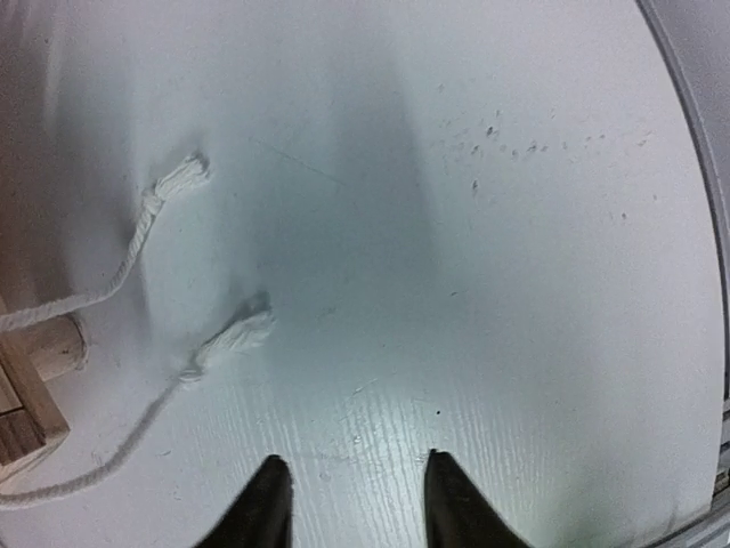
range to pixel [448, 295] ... 195 millimetres
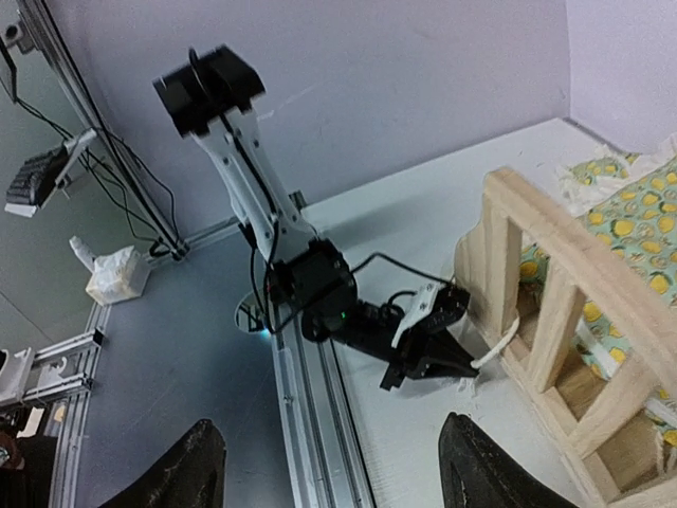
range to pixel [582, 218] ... 369 millimetres
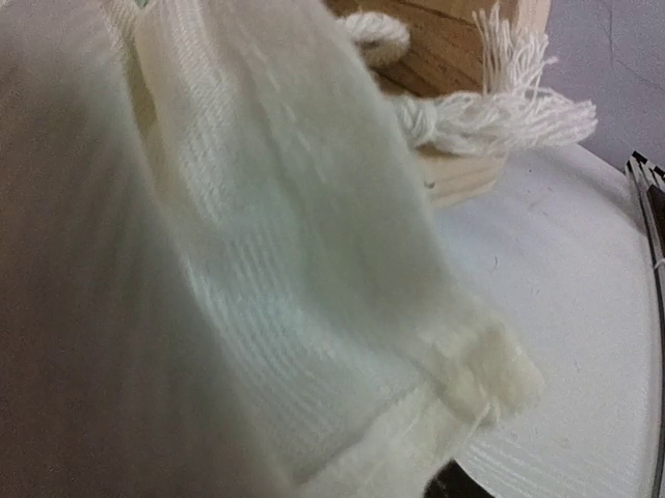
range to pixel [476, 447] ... 117 millimetres
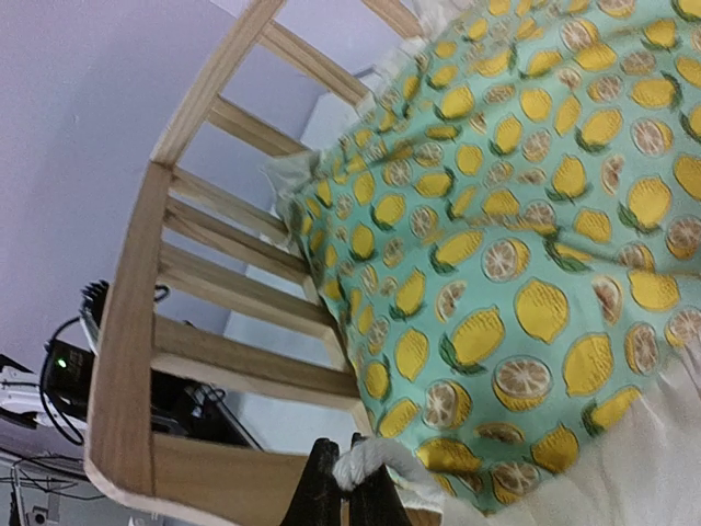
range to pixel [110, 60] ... 566 millimetres
